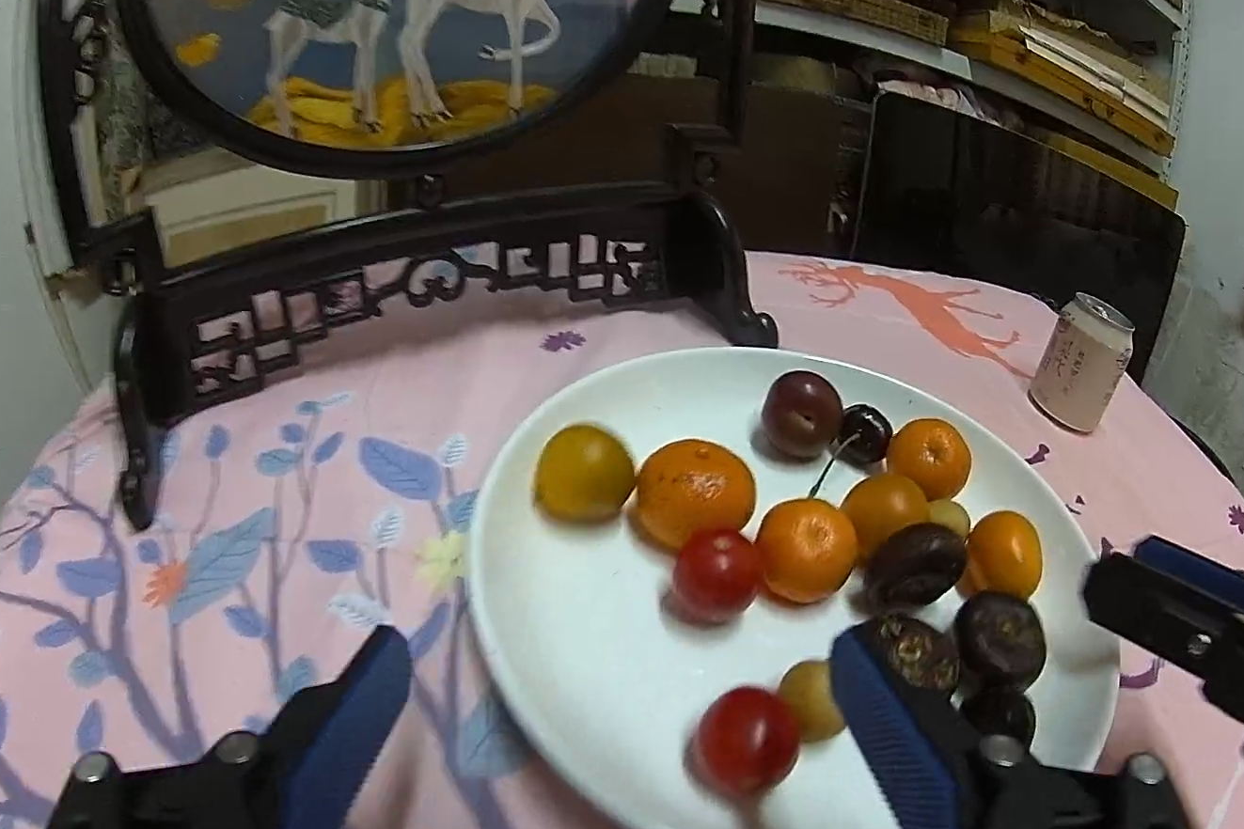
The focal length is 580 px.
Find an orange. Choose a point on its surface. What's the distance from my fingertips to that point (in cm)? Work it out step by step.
Where the fingertips would meet: at (616, 622), depth: about 13.1 cm
Orange: at (693, 483), depth: about 20.4 cm
Forward = object depth - fingertip depth = 20.4 - 13.1 = 7.3 cm
Right of the fingertips: about 2.7 cm
Down from the fingertips: about -3.1 cm
Straight-line distance = sqrt(forward^2 + right^2 + down^2) = sqrt(7.3^2 + 2.7^2 + (-3.1)^2) = 8.4 cm
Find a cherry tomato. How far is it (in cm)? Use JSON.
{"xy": [746, 746], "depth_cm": 13.5}
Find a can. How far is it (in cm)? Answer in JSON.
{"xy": [1090, 348], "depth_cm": 29.1}
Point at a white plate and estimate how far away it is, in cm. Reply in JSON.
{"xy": [609, 687], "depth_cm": 17.3}
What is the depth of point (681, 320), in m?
0.383
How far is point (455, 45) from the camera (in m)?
0.226
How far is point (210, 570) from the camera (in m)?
0.199
